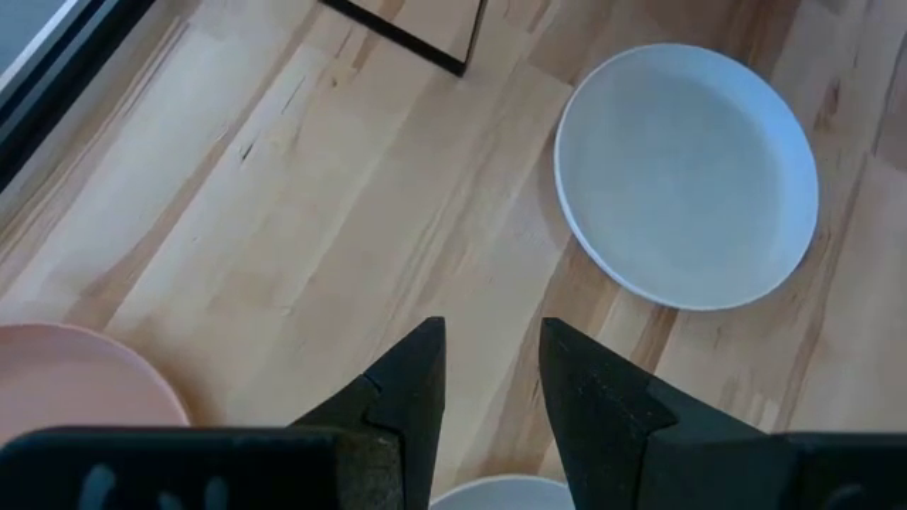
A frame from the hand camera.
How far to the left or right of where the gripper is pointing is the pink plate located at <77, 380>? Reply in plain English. I'd say 23cm to the left.
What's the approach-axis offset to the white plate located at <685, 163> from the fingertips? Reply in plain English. Approximately 24cm.
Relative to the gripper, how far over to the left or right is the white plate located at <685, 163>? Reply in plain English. Estimate: 15cm to the right.
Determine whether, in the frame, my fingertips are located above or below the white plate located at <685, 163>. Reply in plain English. In the frame, the fingertips are below the white plate located at <685, 163>.
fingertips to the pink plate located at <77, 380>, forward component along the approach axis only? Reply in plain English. The pink plate located at <77, 380>: 12cm.
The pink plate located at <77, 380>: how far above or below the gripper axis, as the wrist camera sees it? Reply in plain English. Around 10cm down, I think.
